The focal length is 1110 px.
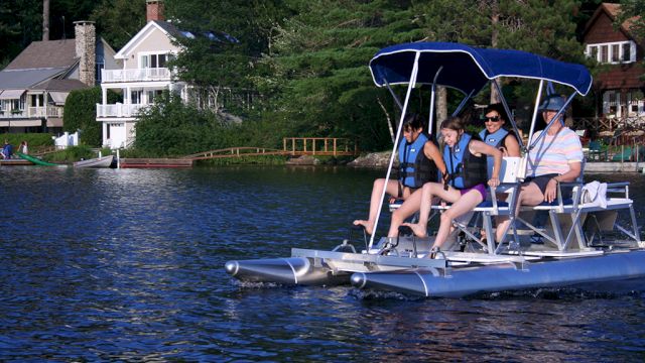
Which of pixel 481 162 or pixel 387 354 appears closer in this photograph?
pixel 387 354

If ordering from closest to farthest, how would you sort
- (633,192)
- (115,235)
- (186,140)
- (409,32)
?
1. (115,235)
2. (633,192)
3. (409,32)
4. (186,140)

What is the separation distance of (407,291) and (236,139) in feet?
174

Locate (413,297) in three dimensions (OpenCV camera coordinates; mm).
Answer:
(1181, 1507, 14352)

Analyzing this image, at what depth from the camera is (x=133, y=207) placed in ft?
102

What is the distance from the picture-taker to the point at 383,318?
13.4m

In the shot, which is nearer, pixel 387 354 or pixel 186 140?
pixel 387 354

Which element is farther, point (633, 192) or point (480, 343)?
point (633, 192)

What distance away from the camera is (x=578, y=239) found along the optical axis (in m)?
15.7

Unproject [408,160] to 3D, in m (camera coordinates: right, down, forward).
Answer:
(1.18, -0.28, 15.16)

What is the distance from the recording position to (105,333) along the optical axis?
12.7m

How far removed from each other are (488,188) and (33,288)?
261 inches

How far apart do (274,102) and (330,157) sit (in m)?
6.20

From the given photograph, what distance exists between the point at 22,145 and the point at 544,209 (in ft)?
202

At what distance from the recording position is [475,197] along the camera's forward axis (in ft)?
47.5

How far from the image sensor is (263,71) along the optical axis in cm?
7000

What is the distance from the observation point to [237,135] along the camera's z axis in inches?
2625

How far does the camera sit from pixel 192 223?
85.7 ft

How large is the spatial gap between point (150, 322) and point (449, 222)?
4.07 metres

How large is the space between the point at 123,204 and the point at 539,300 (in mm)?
19725

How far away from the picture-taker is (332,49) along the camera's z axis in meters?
55.1

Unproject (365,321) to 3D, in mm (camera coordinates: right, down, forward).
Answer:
(512, 1670, 13258)

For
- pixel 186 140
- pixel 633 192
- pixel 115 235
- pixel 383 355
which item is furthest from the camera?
pixel 186 140
